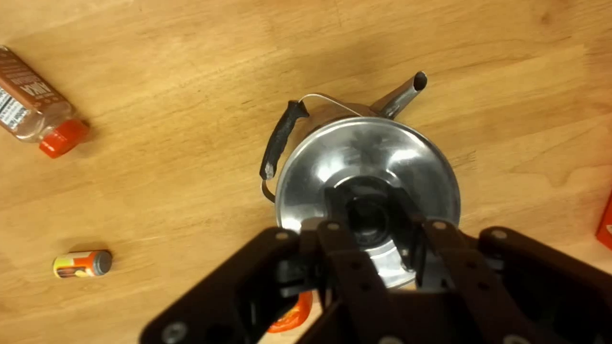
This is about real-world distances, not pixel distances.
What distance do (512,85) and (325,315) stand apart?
1.135ft

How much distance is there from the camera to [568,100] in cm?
35.1

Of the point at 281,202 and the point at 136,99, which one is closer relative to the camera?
the point at 281,202

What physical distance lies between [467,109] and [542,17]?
0.100 metres

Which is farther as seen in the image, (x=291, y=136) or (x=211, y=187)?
(x=211, y=187)

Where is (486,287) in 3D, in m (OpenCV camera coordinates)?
(0.045, 0.029, 0.089)

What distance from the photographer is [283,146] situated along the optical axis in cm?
30.6

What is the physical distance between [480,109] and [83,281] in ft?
1.654

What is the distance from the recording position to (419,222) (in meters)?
0.136

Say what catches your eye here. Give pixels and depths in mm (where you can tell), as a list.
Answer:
- lid [363, 148]: 177 mm
- pot [329, 114]

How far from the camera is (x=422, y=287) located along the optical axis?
128 millimetres

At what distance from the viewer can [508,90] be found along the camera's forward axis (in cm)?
34.7

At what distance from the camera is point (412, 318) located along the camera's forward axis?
84mm

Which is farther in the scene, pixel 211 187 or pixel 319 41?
pixel 211 187

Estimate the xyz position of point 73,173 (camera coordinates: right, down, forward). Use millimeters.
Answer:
(-255, 0, 383)

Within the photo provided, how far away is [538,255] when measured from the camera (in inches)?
4.30

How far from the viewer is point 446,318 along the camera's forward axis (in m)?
0.086

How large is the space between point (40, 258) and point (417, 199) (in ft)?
1.520
